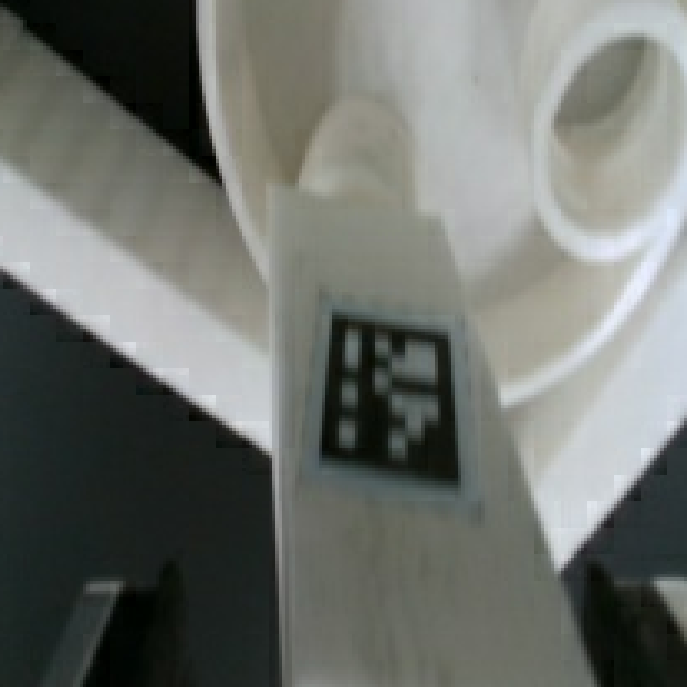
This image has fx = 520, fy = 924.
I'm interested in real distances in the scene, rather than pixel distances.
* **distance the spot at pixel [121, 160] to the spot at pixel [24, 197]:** 1 inch
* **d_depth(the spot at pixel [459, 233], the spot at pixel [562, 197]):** 1 inch
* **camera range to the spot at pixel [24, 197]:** 5 inches
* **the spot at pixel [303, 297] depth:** 3 inches
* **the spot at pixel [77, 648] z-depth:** 3 inches
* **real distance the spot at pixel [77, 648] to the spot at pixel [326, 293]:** 2 inches
